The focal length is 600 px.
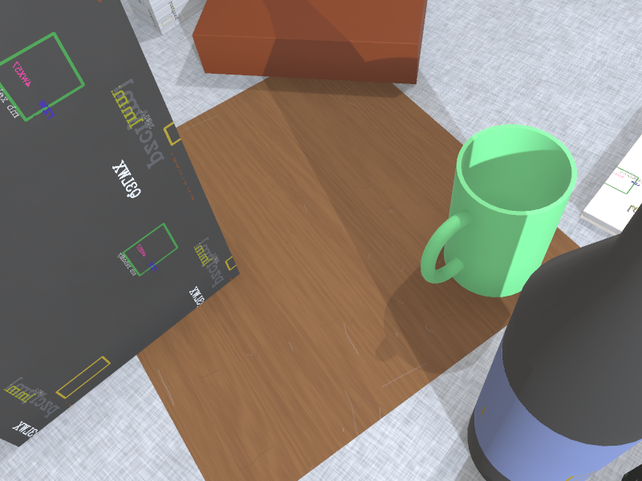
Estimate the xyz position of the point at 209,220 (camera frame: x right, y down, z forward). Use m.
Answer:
(-0.078, -0.014, 0.419)

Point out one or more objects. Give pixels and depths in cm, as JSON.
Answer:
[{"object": "mug", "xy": [492, 232], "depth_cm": 38.7}]

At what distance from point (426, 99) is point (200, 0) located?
28.7cm

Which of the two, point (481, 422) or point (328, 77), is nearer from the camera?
point (481, 422)

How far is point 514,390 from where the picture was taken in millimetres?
269

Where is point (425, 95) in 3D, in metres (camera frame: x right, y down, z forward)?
(0.100, -0.139, 0.576)

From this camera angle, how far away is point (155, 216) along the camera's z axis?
0.379 meters

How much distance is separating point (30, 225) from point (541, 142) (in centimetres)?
31.7

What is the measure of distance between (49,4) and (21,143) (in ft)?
0.222

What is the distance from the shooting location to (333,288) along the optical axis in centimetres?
47.5

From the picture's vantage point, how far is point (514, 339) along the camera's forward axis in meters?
0.253

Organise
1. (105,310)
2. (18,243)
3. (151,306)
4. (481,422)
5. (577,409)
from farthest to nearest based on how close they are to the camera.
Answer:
(151,306)
(105,310)
(481,422)
(18,243)
(577,409)

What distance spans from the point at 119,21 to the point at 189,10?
42.1 centimetres

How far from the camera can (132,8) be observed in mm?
671

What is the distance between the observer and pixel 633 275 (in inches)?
7.49

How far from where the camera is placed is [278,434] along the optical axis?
0.419m

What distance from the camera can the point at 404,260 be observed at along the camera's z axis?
483mm

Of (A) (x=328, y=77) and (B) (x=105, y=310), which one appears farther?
(A) (x=328, y=77)
